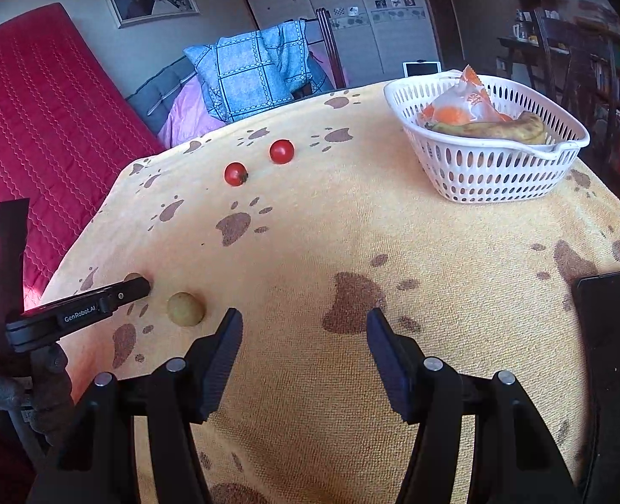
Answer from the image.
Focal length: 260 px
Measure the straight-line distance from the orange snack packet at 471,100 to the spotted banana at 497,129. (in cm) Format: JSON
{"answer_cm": 5.2}
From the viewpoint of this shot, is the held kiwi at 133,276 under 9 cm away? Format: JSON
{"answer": false}
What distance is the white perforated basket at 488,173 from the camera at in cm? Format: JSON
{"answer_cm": 13.3}
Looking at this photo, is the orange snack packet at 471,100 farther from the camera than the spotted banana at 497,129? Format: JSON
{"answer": true}
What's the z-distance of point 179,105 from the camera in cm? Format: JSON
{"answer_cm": 120.9}
